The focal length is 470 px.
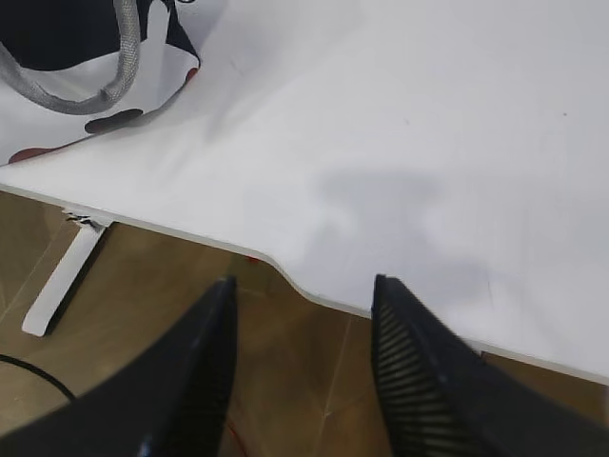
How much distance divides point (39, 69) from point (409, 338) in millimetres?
382

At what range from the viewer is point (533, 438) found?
58mm

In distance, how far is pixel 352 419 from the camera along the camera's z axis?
1010 mm

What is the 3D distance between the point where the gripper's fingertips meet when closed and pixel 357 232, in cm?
28.0

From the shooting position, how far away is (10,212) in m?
1.291

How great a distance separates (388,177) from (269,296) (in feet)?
2.578

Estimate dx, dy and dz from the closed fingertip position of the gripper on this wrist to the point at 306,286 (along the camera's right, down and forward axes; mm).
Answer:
(1, 34, 253)

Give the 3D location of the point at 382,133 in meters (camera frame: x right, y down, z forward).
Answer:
(0.073, -0.075, 0.451)

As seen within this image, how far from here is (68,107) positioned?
355 mm

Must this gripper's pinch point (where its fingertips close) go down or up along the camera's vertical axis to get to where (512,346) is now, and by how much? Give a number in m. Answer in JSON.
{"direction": "down", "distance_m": 0.074}

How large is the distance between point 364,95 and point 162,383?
43.7cm

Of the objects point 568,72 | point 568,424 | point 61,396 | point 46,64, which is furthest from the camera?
point 61,396

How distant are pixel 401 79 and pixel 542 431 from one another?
0.464 meters

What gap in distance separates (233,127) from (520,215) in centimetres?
27.5

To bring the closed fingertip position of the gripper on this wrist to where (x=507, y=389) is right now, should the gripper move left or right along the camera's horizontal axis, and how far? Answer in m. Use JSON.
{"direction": "right", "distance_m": 0.032}

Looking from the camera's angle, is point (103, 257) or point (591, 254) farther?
point (103, 257)

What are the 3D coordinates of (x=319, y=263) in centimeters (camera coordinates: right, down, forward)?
(1.0, 4.3, 38.4)

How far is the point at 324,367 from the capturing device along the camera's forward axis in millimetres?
1066

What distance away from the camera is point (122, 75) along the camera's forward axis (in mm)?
378

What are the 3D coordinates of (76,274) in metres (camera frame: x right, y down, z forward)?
(-0.576, 0.159, 1.179)

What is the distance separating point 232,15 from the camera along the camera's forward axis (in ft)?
1.784

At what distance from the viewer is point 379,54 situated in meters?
0.507

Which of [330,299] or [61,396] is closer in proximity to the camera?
[330,299]

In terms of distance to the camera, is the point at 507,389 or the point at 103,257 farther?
the point at 103,257

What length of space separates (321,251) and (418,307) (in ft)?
0.949

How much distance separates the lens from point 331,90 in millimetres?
482

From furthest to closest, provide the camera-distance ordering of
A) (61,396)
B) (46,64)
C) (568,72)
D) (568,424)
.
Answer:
1. (61,396)
2. (568,72)
3. (46,64)
4. (568,424)
